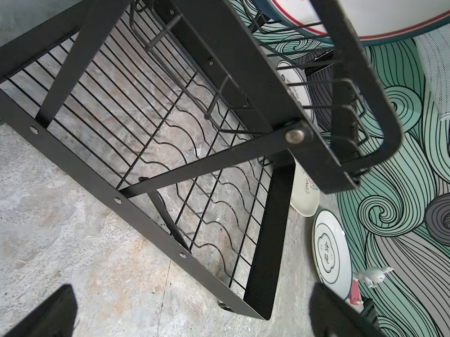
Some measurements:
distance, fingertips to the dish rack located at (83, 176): 182 mm
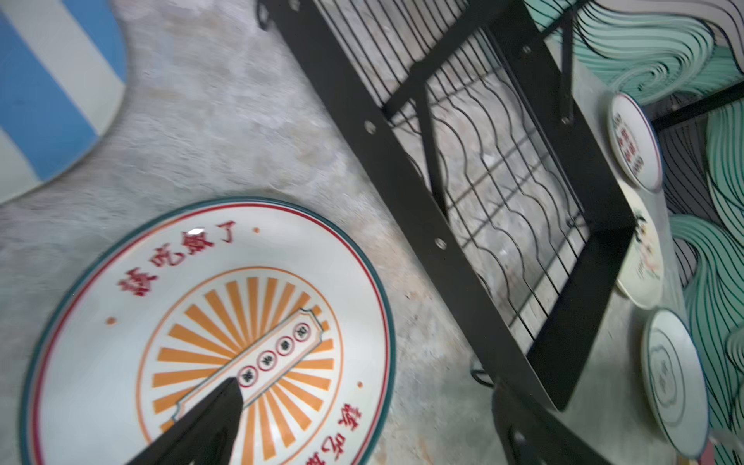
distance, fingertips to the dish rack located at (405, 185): 137 mm
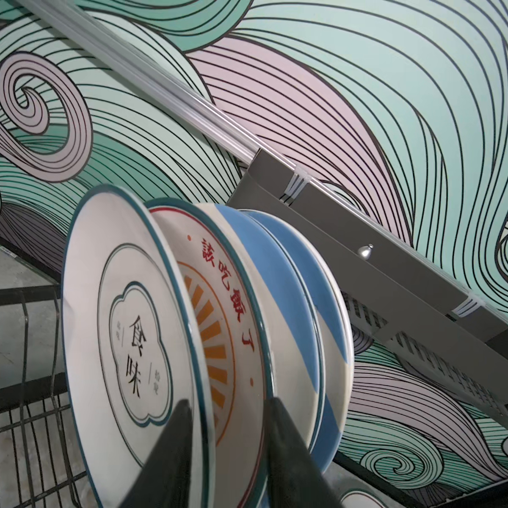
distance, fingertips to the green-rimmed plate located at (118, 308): 117 mm
